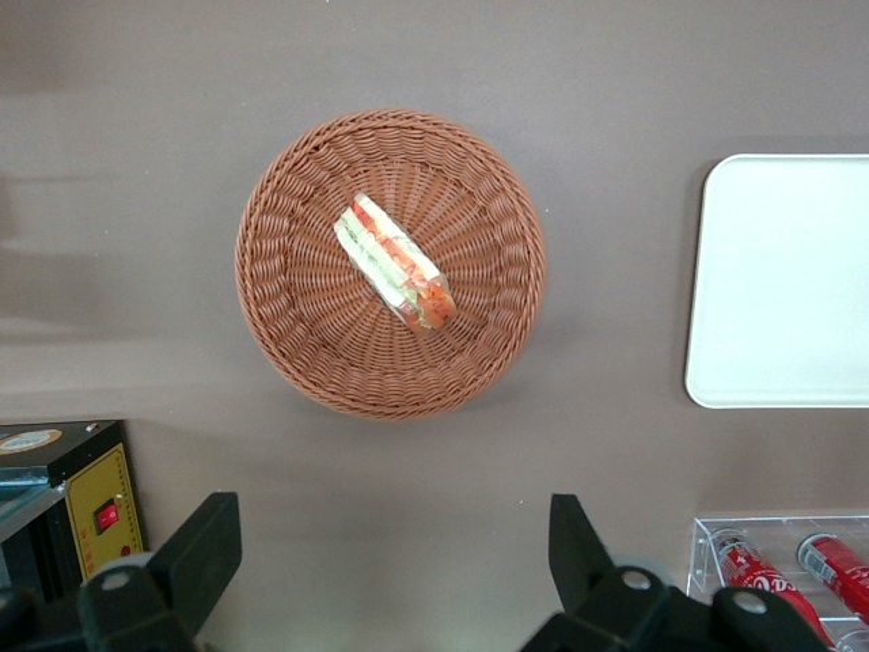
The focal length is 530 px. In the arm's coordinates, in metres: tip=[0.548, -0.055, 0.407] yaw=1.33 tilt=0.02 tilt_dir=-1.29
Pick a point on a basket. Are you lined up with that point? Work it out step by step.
Basket: at (318, 319)
Spot straight below the gripper: (430, 316)
Offset right in the picture ≈ -0.116 m
Offset up in the picture ≈ -0.001 m
Picture right, in the arm's axes = (cos(yaw), sin(yaw)) = (cos(1.33), sin(1.33)) = (0.238, 0.971)
Picture up, in the arm's axes = (-sin(yaw), cos(yaw)) = (-0.971, 0.238)
Move = offset right * picture right + offset up * picture up = -0.116 * (0.238, 0.971) + (-0.001) * (-0.971, 0.238) = (-0.027, -0.113) m
Target = tip + move = (0.548, -0.055) + (-0.027, -0.113) = (0.521, -0.168) m
Length of the move = sqrt((-0.027)^2 + (-0.113)^2) = 0.116 m
Lined up (within 0.02 m)? 0.116 >= 0.02, so no
